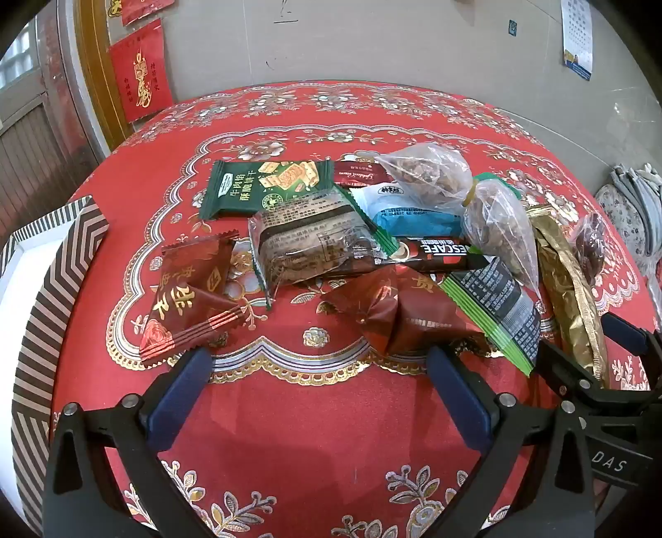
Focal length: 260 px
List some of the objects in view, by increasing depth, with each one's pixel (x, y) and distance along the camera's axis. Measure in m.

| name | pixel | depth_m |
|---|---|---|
| black and green packet | [489, 295] | 0.096 |
| dark red snack packet | [398, 308] | 0.097 |
| dark red snack packet | [190, 309] | 0.098 |
| clear plastic snack packet | [494, 221] | 0.108 |
| clear plastic snack packet | [438, 177] | 0.119 |
| clear plastic snack packet | [303, 238] | 0.120 |
| blue and white packet | [387, 205] | 0.146 |
| green biscuit packet | [235, 188] | 0.170 |
| dark red snack packet | [346, 174] | 0.186 |

